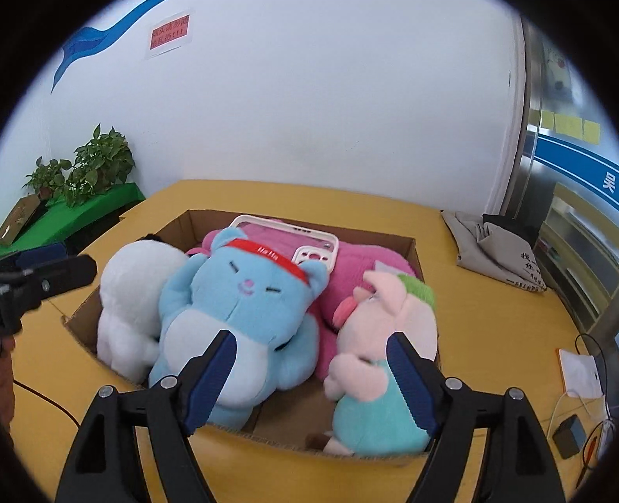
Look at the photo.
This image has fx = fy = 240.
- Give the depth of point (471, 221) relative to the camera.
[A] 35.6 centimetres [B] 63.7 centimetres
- B
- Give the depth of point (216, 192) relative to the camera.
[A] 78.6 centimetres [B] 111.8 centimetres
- A
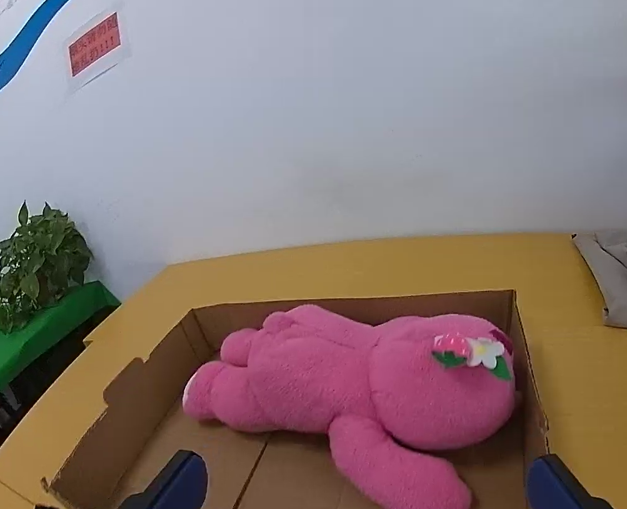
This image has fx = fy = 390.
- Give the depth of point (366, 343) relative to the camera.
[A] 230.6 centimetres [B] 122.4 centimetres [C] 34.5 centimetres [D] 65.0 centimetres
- C
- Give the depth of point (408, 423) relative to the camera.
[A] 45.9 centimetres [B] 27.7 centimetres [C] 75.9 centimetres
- B
